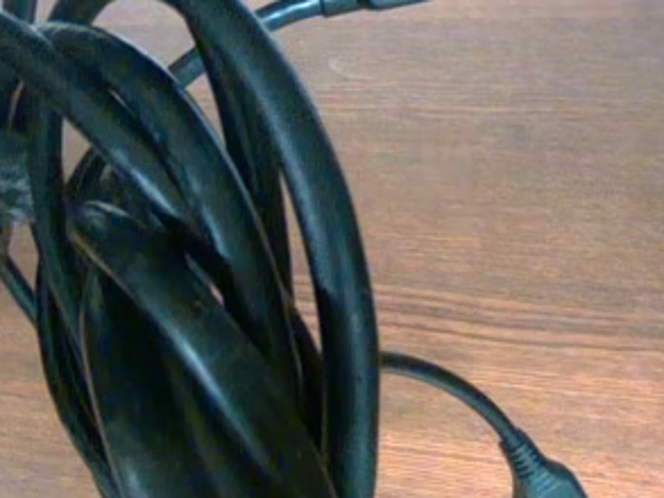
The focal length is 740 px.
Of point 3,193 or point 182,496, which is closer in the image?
point 182,496

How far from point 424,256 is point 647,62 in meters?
0.22

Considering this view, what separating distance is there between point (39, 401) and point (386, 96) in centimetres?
31.9

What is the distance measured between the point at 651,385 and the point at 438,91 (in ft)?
0.84

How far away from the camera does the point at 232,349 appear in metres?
0.07

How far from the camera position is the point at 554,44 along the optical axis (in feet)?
1.80

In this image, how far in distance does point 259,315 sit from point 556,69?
0.51m

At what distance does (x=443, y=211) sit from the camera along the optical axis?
1.589ft

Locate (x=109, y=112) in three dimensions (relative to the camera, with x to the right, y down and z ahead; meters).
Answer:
(-0.024, -0.015, 0.080)

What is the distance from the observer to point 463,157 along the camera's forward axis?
0.51 m

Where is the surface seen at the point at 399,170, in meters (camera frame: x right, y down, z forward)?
(0.046, -0.053, 0.508)

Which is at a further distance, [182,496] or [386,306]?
[386,306]

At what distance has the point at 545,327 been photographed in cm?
42.9

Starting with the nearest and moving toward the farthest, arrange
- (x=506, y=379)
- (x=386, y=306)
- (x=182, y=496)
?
(x=182, y=496) < (x=506, y=379) < (x=386, y=306)

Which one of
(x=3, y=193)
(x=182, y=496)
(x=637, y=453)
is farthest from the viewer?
(x=637, y=453)

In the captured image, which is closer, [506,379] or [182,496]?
[182,496]

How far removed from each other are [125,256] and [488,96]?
0.49 metres

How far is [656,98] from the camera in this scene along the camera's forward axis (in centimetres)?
50.8

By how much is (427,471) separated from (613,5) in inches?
15.00

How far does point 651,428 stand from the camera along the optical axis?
1.275ft

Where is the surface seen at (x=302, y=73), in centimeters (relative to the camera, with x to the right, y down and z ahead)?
(-2.3, -13.5, 57.5)

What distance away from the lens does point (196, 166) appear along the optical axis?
7.5 centimetres

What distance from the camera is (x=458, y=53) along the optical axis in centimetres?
56.0
